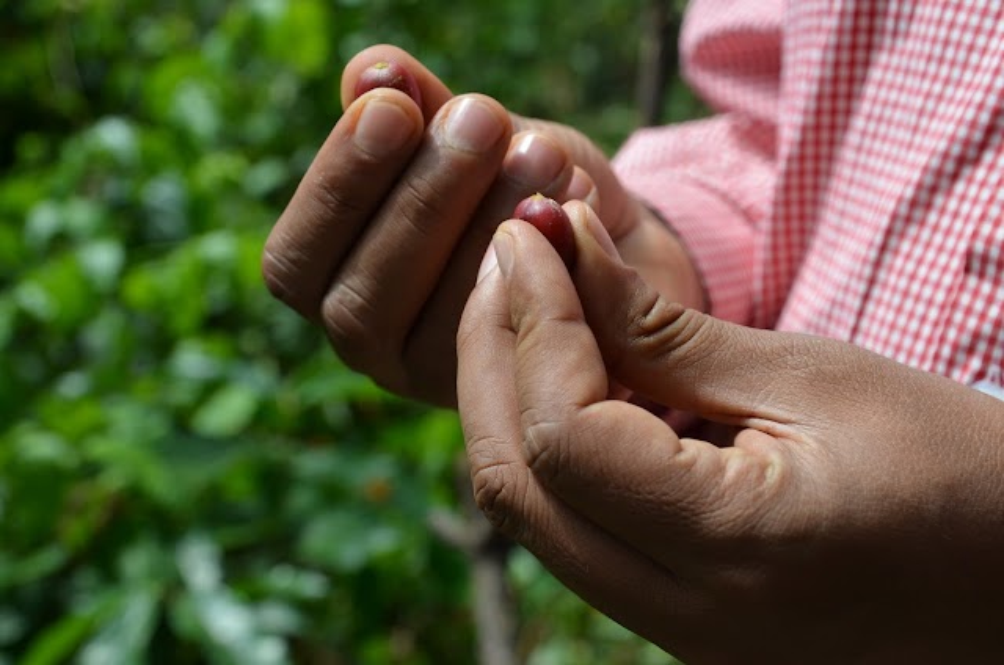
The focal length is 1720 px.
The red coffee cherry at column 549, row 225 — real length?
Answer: approx. 15 millimeters
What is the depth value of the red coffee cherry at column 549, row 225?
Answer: approx. 323 millimeters
